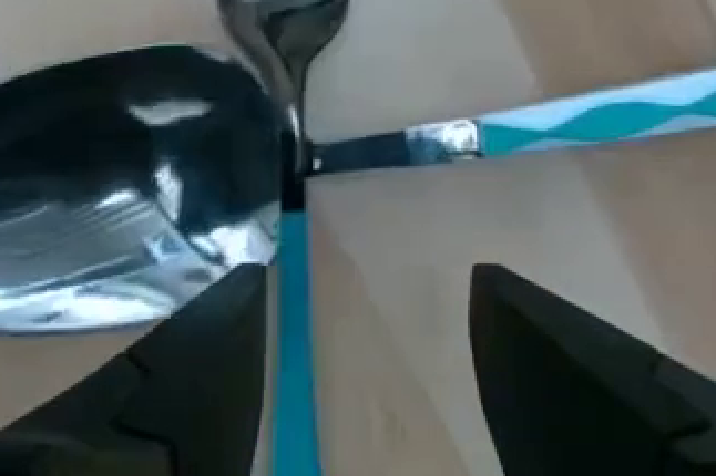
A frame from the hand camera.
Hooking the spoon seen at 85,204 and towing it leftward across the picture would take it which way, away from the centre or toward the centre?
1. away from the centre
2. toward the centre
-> 1. away from the centre
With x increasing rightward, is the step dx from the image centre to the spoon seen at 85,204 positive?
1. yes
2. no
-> 2. no
